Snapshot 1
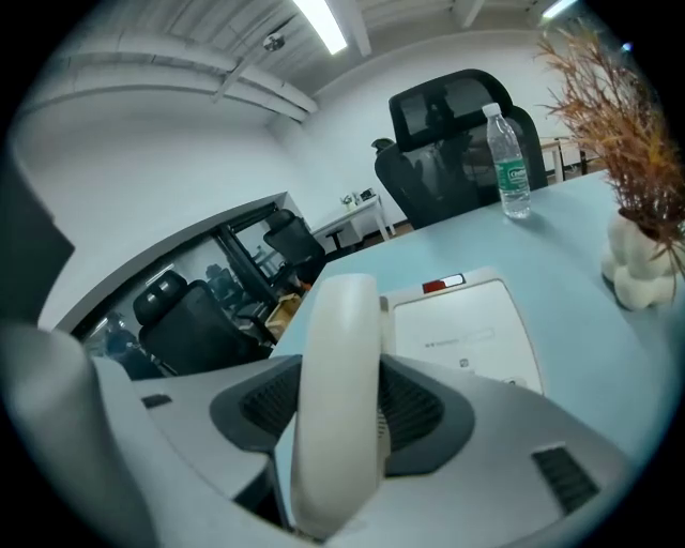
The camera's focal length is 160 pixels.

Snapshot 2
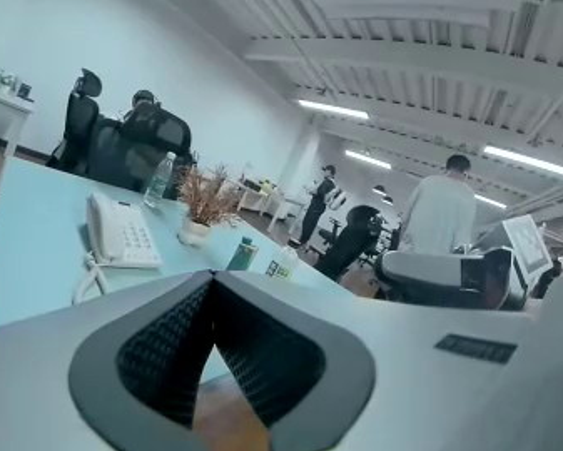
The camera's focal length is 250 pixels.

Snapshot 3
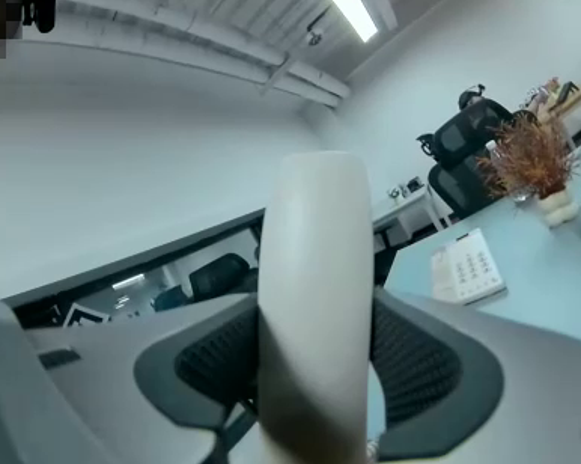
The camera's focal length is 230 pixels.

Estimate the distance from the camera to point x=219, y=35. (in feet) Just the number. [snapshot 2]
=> 9.9
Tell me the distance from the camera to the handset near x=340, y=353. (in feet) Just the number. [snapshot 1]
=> 0.3
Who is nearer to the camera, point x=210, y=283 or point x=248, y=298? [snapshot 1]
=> point x=210, y=283
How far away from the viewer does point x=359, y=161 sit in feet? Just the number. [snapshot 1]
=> 7.1
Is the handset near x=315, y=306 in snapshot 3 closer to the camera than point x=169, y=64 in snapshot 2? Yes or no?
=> yes
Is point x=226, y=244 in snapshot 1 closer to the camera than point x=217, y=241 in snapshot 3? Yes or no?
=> yes
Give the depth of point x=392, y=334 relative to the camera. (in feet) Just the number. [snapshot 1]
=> 0.4
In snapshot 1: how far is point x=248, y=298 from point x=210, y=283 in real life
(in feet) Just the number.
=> 1.4
